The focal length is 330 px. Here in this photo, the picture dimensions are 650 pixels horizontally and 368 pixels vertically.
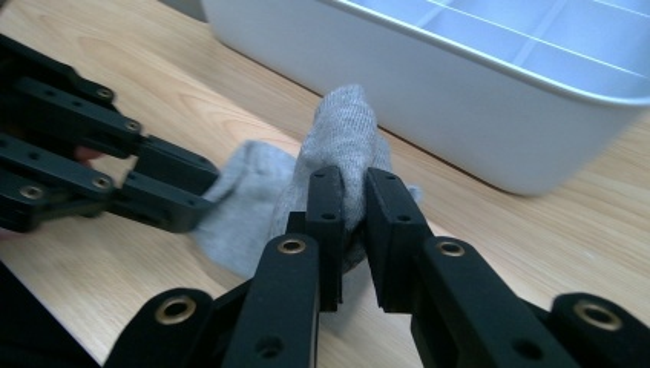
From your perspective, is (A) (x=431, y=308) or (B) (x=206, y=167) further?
(B) (x=206, y=167)

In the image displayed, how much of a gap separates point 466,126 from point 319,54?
10.2cm

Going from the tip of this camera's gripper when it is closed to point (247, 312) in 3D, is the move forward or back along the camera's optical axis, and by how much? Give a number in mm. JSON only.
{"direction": "back", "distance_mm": 61}

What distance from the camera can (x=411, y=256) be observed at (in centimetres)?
7.4

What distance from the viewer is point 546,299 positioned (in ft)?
0.537

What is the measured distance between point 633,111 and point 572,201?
0.259 feet

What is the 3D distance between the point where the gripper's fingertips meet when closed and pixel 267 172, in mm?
82

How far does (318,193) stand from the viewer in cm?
8.5

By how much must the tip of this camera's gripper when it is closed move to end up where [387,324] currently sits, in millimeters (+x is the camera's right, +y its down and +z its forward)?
(20, 59, 42)

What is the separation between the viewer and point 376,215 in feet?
0.276

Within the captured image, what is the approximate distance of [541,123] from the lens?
0.154m

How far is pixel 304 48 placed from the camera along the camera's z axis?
0.220m

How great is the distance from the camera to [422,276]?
67 millimetres

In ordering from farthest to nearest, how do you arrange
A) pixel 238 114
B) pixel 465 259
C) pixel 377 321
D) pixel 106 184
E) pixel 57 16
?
pixel 57 16 → pixel 238 114 → pixel 377 321 → pixel 106 184 → pixel 465 259

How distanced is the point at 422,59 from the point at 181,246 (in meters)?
0.157

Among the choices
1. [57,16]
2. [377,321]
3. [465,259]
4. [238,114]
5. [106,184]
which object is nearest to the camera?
[465,259]

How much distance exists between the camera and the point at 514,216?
0.191 m

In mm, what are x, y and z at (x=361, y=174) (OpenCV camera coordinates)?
(11, -3, 96)

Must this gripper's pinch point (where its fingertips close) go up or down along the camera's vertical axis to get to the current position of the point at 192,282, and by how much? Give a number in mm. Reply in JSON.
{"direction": "down", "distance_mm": 42}

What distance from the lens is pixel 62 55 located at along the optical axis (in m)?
0.268

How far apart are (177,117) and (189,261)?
11.1 centimetres

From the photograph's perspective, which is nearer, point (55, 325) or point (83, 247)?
point (55, 325)

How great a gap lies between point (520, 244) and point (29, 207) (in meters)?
0.220

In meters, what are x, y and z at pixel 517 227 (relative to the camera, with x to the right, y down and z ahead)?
(0.109, 0.025, 0.188)

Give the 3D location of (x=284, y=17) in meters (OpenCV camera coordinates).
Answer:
(-0.026, -0.106, 0.212)

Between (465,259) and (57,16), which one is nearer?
(465,259)

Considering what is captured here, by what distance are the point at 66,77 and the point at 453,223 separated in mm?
208
